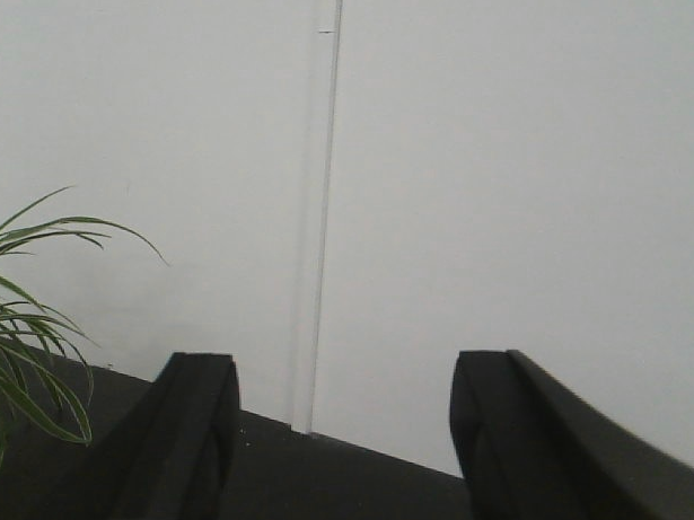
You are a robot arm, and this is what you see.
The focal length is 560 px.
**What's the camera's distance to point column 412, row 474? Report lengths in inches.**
I'd estimate 28.5 in.

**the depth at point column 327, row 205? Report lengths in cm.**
The depth is 77.8 cm.

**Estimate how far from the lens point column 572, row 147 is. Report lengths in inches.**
Maybe 25.1 in.

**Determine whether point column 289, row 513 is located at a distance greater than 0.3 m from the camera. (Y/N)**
Y

